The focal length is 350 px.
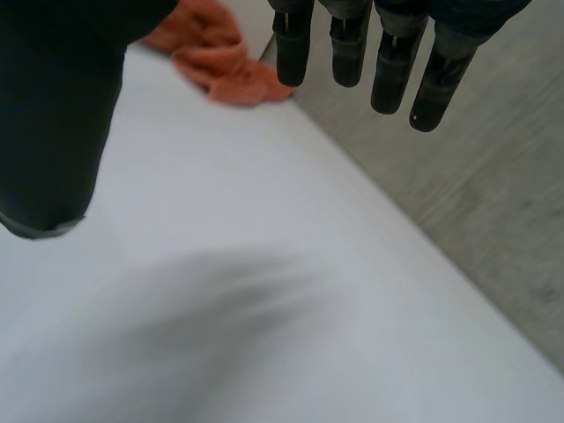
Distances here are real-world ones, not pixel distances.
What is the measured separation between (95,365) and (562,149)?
62.9cm

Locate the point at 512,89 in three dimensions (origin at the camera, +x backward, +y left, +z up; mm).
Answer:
(-544, -369, 189)

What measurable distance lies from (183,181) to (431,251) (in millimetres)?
445

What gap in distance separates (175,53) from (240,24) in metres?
0.29

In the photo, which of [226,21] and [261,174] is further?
[226,21]

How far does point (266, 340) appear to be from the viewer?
0.25 metres

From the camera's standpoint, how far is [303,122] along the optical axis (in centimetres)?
75.1

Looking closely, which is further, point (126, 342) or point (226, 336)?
point (226, 336)

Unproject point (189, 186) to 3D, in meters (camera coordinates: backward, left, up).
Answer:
(-0.341, 0.087, 0.022)

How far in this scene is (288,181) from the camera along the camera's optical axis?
0.47m

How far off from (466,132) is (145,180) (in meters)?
0.53

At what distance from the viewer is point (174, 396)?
0.19 m

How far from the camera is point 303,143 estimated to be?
633mm

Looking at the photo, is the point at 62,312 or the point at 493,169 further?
the point at 493,169

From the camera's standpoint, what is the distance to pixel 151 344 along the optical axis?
0.671ft

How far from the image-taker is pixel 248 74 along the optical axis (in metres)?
0.64

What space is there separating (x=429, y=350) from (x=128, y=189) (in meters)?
0.33

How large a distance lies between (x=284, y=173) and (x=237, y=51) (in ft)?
0.77

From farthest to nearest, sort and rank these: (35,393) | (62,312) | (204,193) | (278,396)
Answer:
(204,193) > (278,396) > (62,312) > (35,393)

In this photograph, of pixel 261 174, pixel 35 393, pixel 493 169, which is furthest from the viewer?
pixel 493 169

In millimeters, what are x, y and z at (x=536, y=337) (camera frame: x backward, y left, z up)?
(-529, -396, -198)

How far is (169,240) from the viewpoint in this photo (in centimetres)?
27.4

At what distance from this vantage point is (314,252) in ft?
1.23
